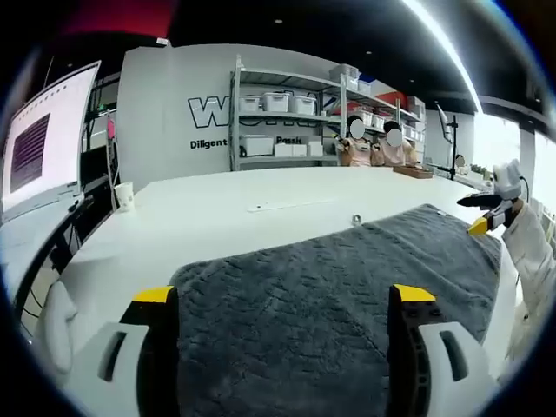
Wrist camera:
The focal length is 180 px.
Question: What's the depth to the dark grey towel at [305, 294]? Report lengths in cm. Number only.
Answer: 19.2

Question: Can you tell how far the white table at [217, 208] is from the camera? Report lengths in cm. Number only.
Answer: 45.1

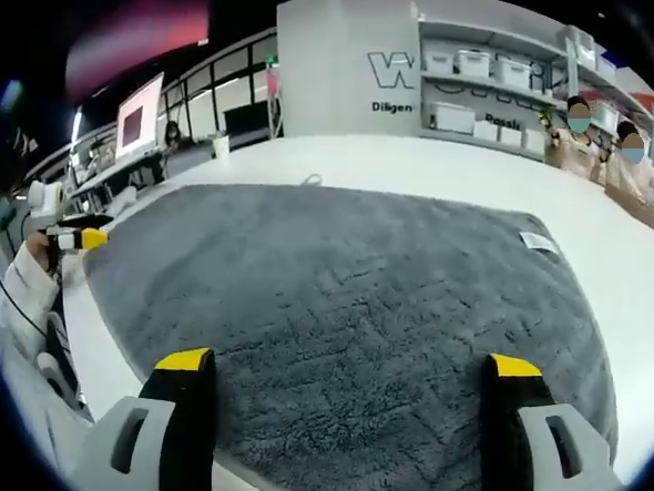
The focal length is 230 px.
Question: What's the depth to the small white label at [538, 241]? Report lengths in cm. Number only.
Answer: 18.3

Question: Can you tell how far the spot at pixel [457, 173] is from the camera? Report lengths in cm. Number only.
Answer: 40.8

